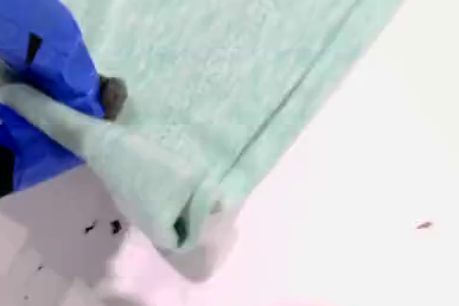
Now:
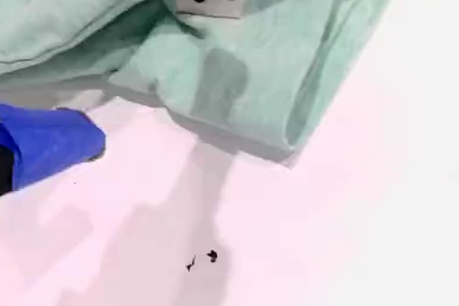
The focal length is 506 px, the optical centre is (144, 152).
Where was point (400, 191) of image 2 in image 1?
[328, 274]
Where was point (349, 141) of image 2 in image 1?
[298, 198]
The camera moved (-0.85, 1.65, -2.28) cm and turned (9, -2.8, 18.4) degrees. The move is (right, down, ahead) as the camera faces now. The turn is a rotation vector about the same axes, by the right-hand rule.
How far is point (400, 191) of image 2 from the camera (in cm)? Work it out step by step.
In image 1: (328, 274)
Lens distortion: too large to triangulate
Depth by eye ~ 10.9 cm
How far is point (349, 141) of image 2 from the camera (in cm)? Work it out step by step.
In image 1: (298, 198)
Lens distortion: too large to triangulate
Depth by eye ~ 11.6 cm
